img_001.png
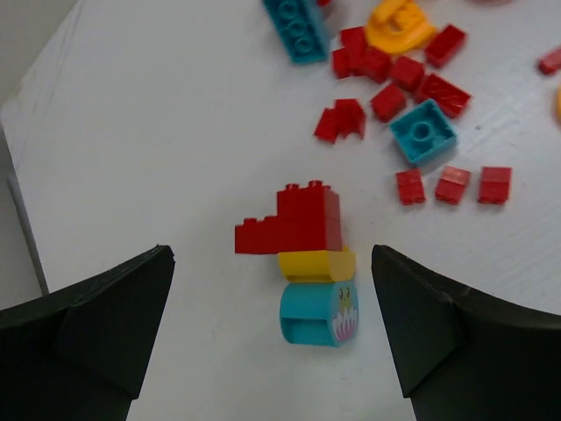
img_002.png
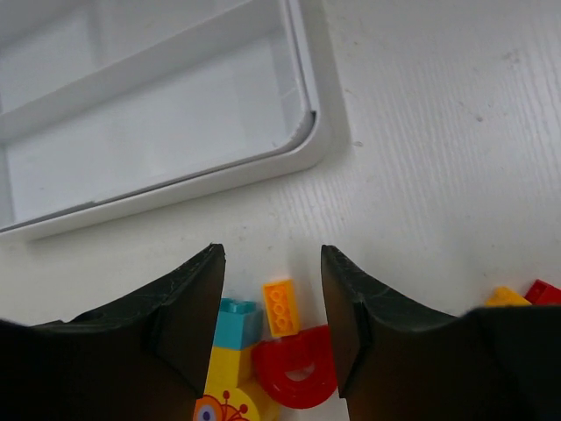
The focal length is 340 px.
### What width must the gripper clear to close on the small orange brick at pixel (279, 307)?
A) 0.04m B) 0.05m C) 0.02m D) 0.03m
C

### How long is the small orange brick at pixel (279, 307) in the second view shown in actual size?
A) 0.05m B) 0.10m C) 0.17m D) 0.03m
D

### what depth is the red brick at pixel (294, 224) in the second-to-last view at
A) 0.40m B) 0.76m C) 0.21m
C

